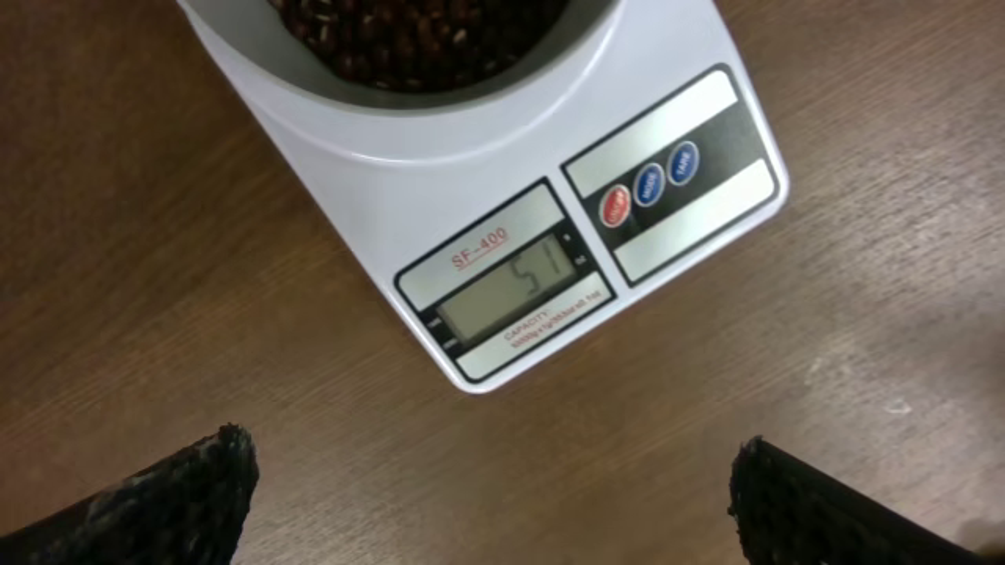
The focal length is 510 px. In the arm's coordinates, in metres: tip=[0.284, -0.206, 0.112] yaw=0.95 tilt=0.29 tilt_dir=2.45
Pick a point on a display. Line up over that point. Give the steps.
Display: at (539, 267)
Where the gripper would land: (495, 325)
Offset right in the picture ≈ 0.017 m
Offset up in the picture ≈ 0.023 m
Picture right, in the arm's axes = (cos(yaw), sin(yaw)) = (cos(0.95), sin(0.95)) = (0.582, 0.813)
Picture up, in the arm's axes = (-sin(yaw), cos(yaw)) = (-0.813, 0.582)
Move = offset right * picture right + offset up * picture up = 0.017 * (0.582, 0.813) + 0.023 * (-0.813, 0.582) = (-0.009, 0.027) m
New position = tip + move = (0.284, -0.206) + (-0.009, 0.027) = (0.275, -0.179) m
Length of the move = sqrt((-0.009)^2 + 0.027^2) = 0.028 m
Lined up to begin with (within 0.02 m)? 0.028 >= 0.02, so no
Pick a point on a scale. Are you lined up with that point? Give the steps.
Scale: at (528, 193)
Where the gripper would land: (495, 325)
Offset right in the picture ≈ 0.012 m
Offset up in the picture ≈ 0.050 m
Picture right, in the arm's axes = (cos(yaw), sin(yaw)) = (cos(0.95), sin(0.95)) = (0.582, 0.813)
Picture up, in the arm's axes = (-sin(yaw), cos(yaw)) = (-0.813, 0.582)
Move = offset right * picture right + offset up * picture up = 0.012 * (0.582, 0.813) + 0.050 * (-0.813, 0.582) = (-0.034, 0.039) m
New position = tip + move = (0.284, -0.206) + (-0.034, 0.039) = (0.250, -0.167) m
Length of the move = sqrt((-0.034)^2 + 0.039^2) = 0.052 m
Lined up (within 0.02 m)? 0.052 >= 0.02, so no
